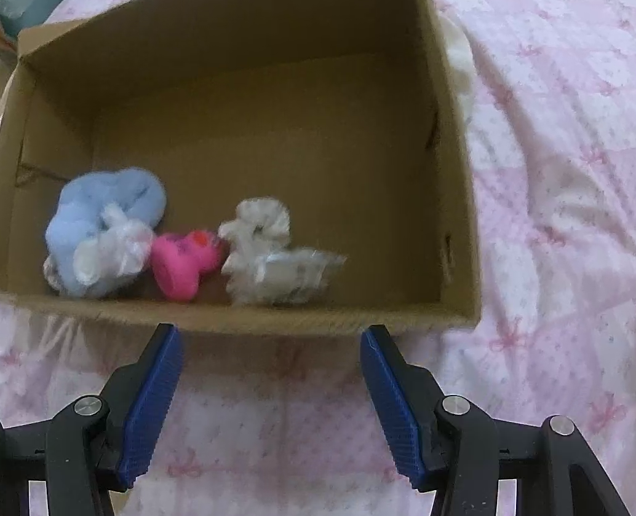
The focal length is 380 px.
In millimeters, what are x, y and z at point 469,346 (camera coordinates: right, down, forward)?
(83, 49, 191)

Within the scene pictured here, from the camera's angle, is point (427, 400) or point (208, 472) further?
point (208, 472)

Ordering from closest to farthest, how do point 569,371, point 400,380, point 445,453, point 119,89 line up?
point 445,453 < point 400,380 < point 569,371 < point 119,89

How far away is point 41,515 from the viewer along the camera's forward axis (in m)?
0.171

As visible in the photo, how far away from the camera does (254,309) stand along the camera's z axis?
0.193 metres

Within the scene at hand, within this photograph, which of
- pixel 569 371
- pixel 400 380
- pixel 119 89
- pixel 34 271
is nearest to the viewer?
pixel 400 380

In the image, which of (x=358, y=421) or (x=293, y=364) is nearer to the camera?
(x=358, y=421)

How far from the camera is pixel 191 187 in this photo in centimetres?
25.8

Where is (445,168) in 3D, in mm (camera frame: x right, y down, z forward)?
(60, -41, 166)

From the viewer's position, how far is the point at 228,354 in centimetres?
22.2

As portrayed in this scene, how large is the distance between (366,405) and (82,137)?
0.301 meters

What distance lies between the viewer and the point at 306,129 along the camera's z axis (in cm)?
24.5

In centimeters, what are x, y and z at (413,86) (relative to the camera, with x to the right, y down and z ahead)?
(6.7, -11.3, 23.0)

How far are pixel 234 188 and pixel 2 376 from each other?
0.897 feet

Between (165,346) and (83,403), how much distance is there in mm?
33

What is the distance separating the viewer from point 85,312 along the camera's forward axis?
0.511 feet

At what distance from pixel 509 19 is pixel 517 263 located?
0.281 m

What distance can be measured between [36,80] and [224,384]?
266 millimetres

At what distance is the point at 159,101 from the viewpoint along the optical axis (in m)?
0.272

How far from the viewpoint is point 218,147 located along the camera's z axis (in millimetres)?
257

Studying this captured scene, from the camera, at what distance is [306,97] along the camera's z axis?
247 mm

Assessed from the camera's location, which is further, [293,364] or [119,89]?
[119,89]

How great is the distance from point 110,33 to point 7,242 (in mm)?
162
